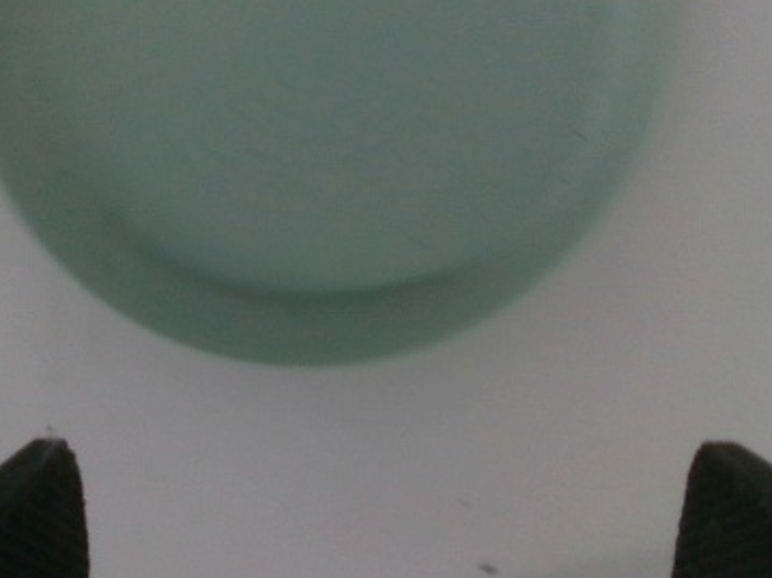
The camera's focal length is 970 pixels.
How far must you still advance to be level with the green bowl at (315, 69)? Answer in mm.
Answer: around 171 millimeters
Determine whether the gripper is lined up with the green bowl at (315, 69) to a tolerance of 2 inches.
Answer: yes
